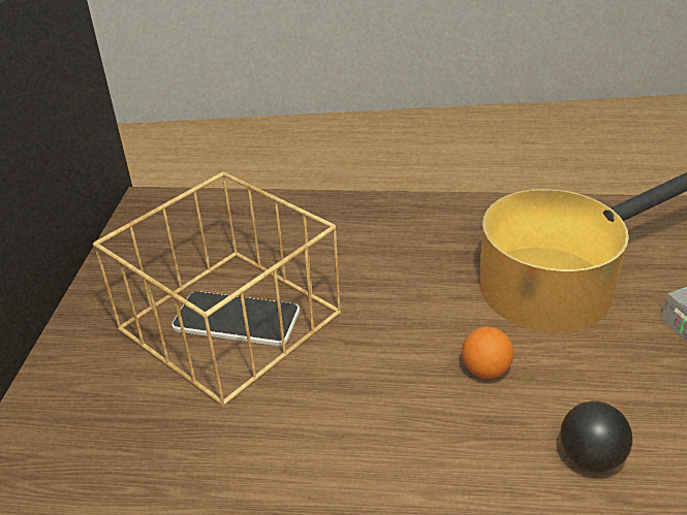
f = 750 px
the phone near (232, 318) camera range = 0.925 meters.
the pot near (563, 245) depth value = 1.005 meters.
measured distance point (391, 164) to the ball near (596, 437) = 2.122 meters.
the ball near (596, 437) camera distance = 0.699 meters.
point (391, 164) compared to point (491, 396), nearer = Point (491, 396).
point (298, 141) depth value = 2.922 meters.
point (2, 172) distance from lens = 0.832 meters.
depth to point (574, 259) = 0.995 meters.
